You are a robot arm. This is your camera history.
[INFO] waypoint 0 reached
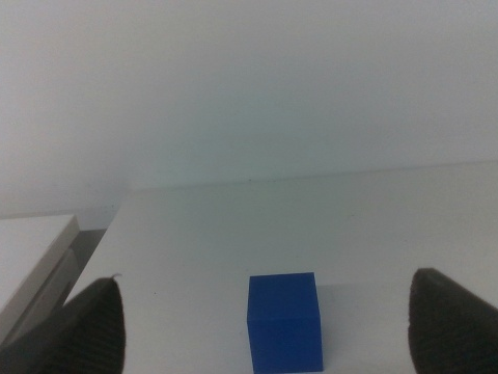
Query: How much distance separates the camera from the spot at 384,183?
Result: ~0.592 meters
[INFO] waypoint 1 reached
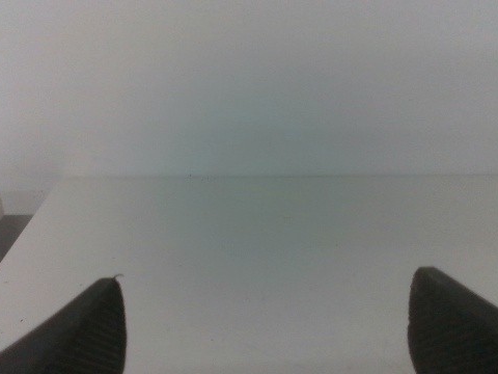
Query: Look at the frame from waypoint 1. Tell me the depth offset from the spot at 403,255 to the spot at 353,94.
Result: ~0.115 meters
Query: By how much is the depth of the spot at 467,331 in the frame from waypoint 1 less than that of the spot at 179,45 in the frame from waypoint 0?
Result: 0.466 meters
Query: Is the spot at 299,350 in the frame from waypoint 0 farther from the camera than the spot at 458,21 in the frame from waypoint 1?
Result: no
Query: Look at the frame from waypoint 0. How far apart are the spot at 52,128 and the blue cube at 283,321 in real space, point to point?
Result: ~0.438 meters
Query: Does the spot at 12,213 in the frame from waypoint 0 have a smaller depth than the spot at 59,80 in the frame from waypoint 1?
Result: no
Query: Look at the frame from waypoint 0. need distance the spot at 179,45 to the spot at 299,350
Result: ~0.384 meters
